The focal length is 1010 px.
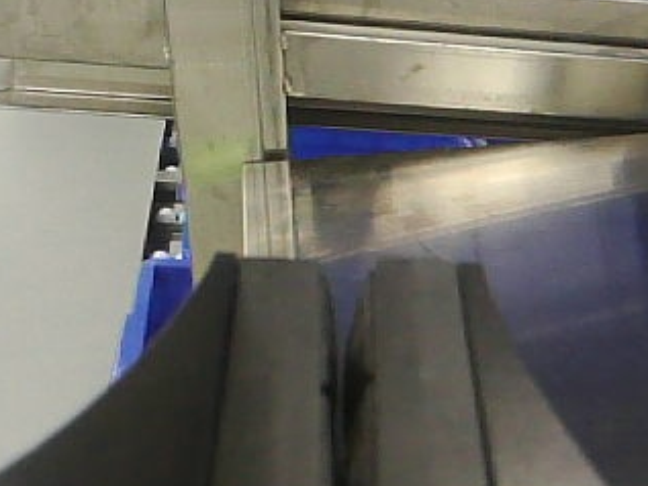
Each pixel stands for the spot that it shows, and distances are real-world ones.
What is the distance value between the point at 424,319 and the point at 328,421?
17 millimetres

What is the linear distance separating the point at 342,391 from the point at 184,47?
1.486ft

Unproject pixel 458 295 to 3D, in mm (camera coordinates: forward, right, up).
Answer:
(106, 14, -5)

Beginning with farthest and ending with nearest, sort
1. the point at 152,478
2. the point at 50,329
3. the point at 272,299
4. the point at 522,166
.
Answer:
the point at 50,329 → the point at 522,166 → the point at 272,299 → the point at 152,478

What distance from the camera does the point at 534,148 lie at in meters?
0.577

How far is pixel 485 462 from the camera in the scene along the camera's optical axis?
83 millimetres

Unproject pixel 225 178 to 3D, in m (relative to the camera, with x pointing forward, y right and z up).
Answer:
(0.562, -0.054, 0.035)

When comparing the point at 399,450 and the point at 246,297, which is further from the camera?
the point at 246,297

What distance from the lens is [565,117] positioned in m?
0.593

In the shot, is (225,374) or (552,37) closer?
(225,374)

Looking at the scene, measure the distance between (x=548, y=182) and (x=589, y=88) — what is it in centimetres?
8.7

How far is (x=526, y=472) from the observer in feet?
0.268

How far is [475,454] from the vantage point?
8.4cm

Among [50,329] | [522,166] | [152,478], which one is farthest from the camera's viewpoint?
[50,329]

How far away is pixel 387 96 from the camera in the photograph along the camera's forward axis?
22.29 inches

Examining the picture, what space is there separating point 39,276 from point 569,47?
1239mm

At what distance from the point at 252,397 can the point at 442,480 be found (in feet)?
0.061

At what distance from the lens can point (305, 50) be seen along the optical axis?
54.7 centimetres

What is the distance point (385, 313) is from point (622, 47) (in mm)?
539

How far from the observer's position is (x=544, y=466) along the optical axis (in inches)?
3.26

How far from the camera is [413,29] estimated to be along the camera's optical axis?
1.923 ft

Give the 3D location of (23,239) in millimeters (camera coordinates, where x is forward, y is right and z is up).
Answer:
(1773, -522, 6)

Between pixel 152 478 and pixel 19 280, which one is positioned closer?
pixel 152 478
